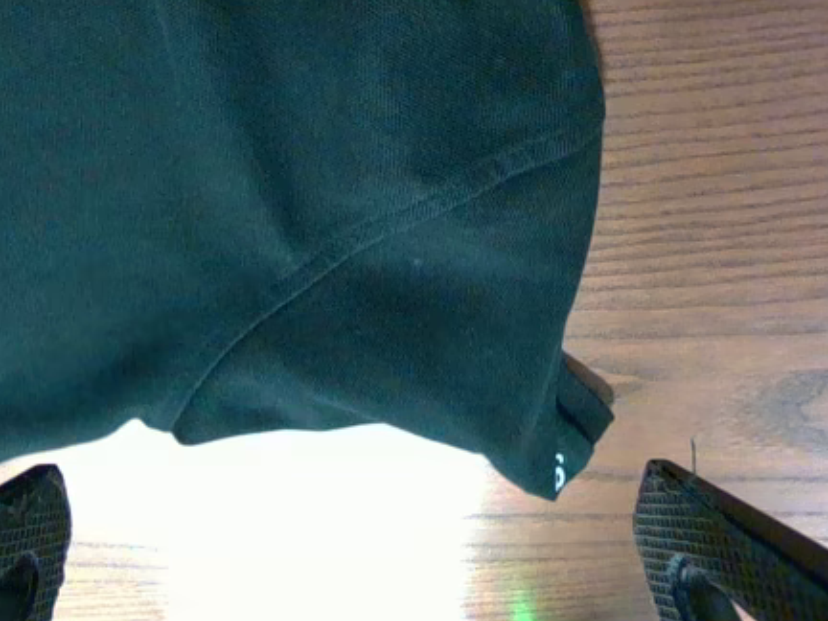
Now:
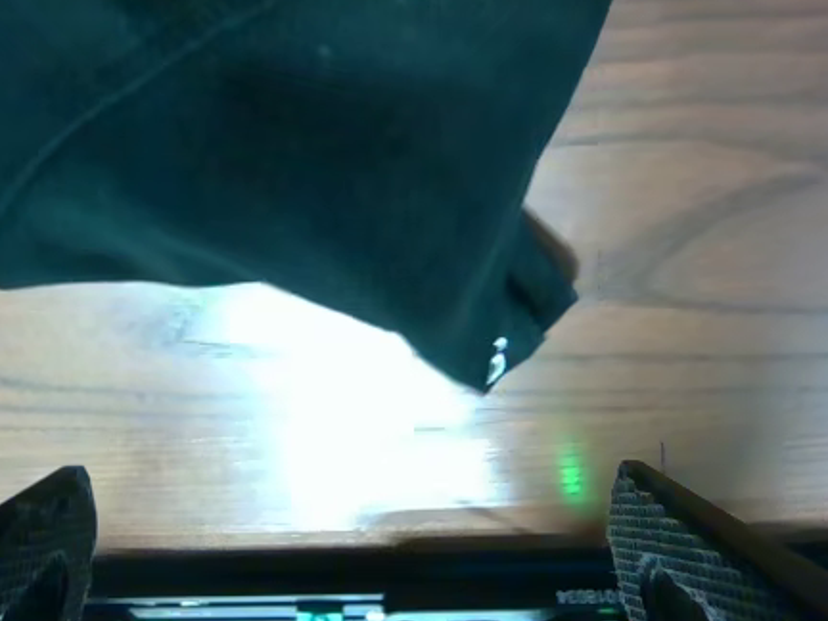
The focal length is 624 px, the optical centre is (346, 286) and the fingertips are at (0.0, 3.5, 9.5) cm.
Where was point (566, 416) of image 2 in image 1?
[528, 567]
